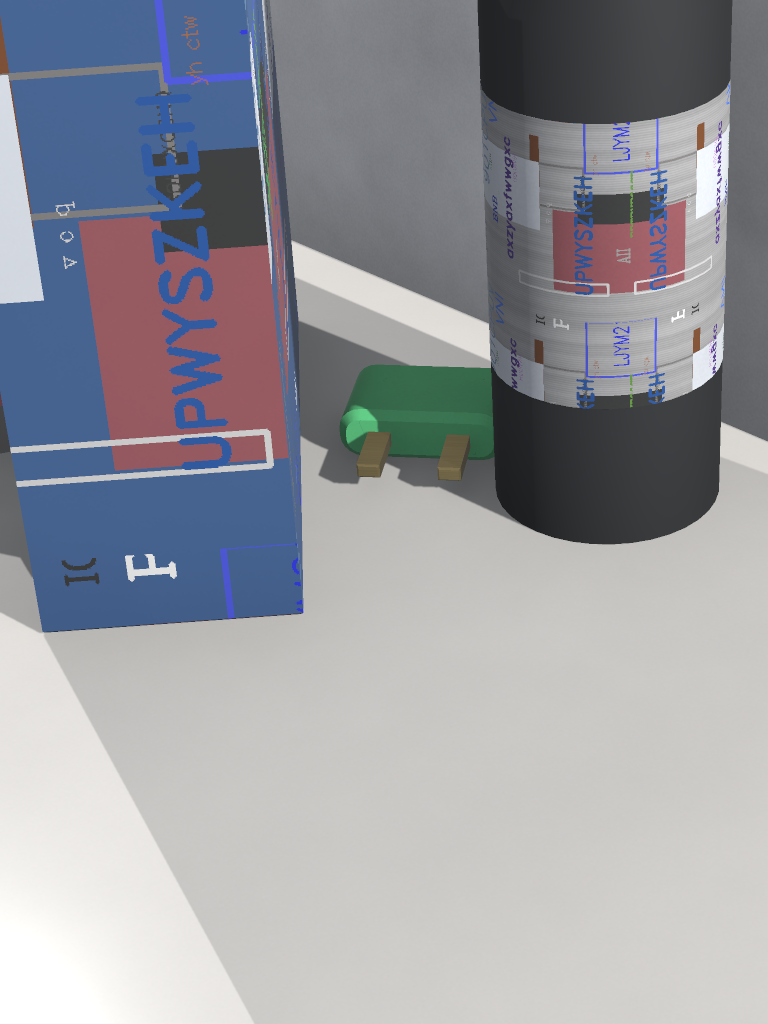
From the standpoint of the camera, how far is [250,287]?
0.484 meters

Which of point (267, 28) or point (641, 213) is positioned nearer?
point (641, 213)

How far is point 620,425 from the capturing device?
20.98 inches

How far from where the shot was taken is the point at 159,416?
50.1 centimetres

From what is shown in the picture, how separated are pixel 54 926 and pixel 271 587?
116 millimetres

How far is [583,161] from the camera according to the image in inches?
19.55

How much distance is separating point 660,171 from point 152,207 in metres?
0.119

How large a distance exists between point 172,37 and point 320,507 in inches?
6.30

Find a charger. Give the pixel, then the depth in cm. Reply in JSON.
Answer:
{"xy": [419, 417], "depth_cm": 58.6}

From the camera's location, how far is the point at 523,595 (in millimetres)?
534

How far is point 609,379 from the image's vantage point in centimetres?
52.6

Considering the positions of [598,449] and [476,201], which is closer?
[598,449]

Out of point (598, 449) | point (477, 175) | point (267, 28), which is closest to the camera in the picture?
point (598, 449)

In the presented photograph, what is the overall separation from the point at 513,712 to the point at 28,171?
164mm

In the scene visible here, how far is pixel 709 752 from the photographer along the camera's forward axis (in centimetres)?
47.7

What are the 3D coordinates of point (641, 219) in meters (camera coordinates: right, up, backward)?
(0.061, 0.069, -0.504)

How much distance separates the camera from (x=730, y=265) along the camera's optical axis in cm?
57.5

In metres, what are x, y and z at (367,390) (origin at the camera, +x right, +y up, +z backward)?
(-0.005, 0.034, -0.598)
